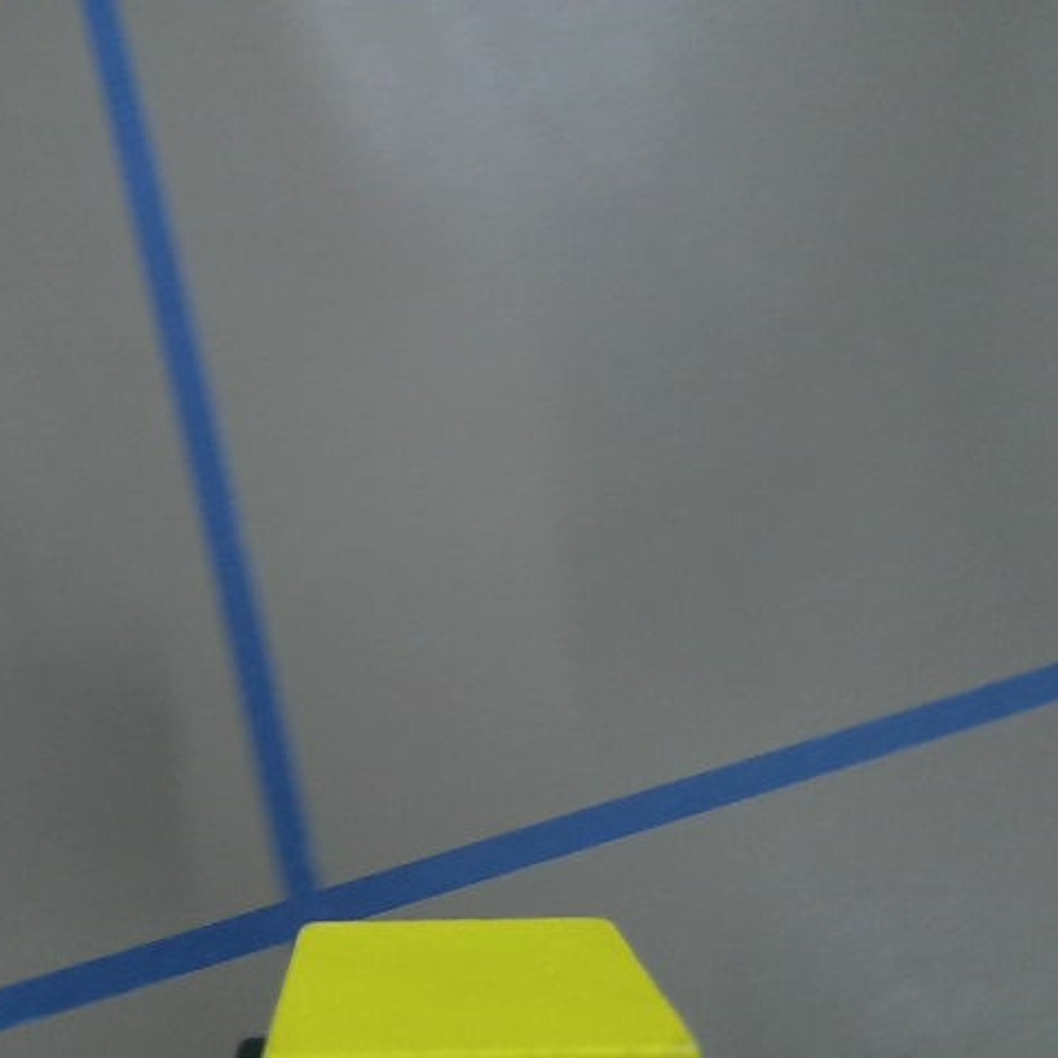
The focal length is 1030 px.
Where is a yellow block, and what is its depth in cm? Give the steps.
Location: (497, 986)
Opposite edges: (285, 988), (657, 988)
Size in pixels = 657 - 285 = 372 px
True size ≈ 5.2 cm
Distance = focal length · true size / size in pixels = 1030 · 5.2 / 372 = 14.4 cm
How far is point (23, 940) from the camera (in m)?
0.258
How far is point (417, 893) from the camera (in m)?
0.267
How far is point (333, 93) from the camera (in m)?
0.299
